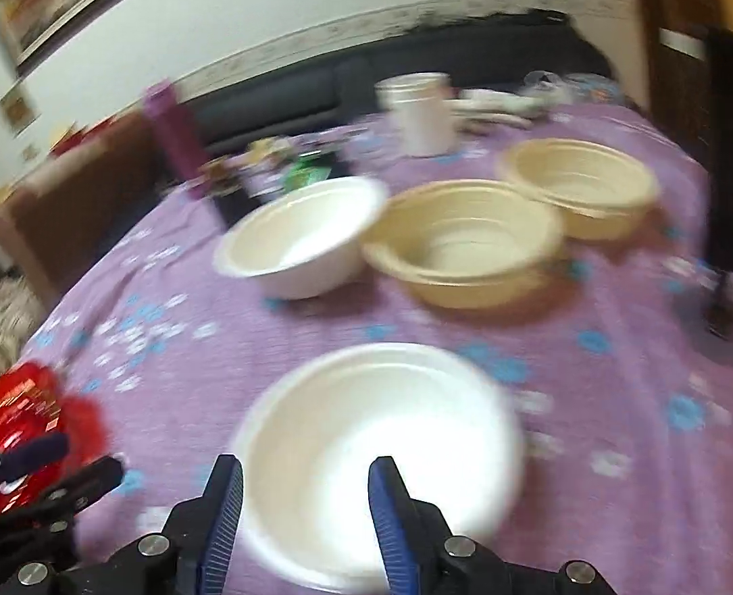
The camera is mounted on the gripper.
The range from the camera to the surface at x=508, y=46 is 126.9 cm.
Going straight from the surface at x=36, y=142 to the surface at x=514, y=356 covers 283.2 cm.
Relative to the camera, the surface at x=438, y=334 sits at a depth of 28.1 cm.
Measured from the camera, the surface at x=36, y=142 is 184.4 cm away.
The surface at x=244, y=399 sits 27.5 cm from the camera.
